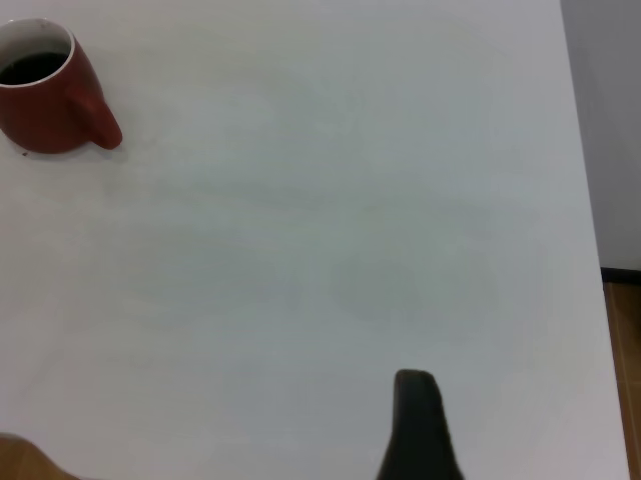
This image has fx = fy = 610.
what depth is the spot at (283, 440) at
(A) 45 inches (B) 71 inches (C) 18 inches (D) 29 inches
C
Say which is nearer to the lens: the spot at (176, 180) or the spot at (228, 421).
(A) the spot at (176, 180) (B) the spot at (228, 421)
B
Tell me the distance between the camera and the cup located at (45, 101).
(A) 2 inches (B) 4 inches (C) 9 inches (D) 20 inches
D
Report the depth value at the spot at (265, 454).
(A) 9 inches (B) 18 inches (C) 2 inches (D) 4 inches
B
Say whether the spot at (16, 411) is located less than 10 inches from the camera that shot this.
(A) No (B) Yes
A
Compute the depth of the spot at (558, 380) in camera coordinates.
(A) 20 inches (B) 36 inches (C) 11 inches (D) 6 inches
A
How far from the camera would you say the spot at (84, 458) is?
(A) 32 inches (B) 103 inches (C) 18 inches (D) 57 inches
C
